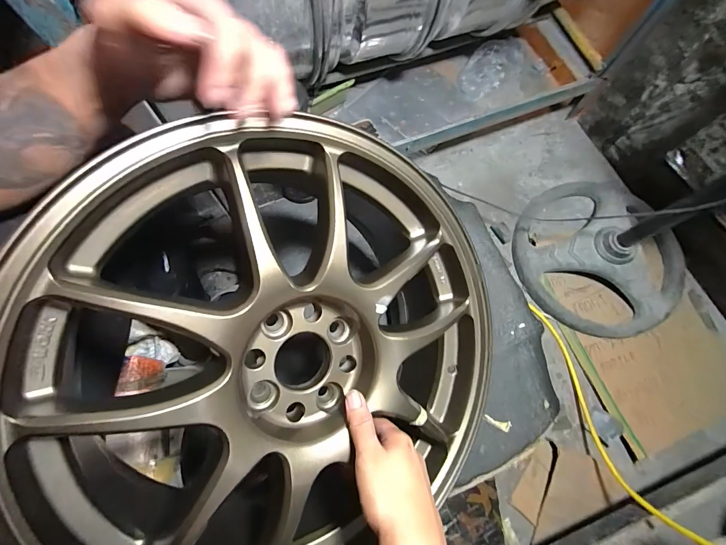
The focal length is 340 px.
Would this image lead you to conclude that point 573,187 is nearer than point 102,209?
No

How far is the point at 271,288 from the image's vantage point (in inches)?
12.48

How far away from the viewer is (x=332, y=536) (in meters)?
0.37

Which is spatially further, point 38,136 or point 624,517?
point 624,517

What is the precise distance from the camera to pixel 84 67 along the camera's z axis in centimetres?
25.4

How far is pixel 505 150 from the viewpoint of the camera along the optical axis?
99.5 cm

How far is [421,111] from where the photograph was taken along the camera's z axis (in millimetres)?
1016

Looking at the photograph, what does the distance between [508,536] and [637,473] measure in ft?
1.11

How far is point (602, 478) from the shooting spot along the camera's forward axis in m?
0.71

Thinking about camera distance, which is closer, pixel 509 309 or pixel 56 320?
pixel 56 320

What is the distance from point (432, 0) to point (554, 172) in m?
0.57

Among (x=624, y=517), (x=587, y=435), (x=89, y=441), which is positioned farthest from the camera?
(x=587, y=435)

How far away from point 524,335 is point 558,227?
43.2cm

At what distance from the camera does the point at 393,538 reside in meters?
0.25

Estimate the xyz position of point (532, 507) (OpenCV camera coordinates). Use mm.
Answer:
(344, 478, 692)

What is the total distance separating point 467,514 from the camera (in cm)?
54.4

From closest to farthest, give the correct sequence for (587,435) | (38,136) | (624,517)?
1. (38,136)
2. (624,517)
3. (587,435)

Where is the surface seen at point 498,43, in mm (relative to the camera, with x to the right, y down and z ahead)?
(403, -681, 1013)

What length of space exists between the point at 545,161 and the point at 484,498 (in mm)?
880

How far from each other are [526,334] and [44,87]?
718mm

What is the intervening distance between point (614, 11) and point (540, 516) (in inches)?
57.78

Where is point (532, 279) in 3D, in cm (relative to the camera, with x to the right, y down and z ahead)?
(41.1, 1.7, 82.3)

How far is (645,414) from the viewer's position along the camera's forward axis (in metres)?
0.77
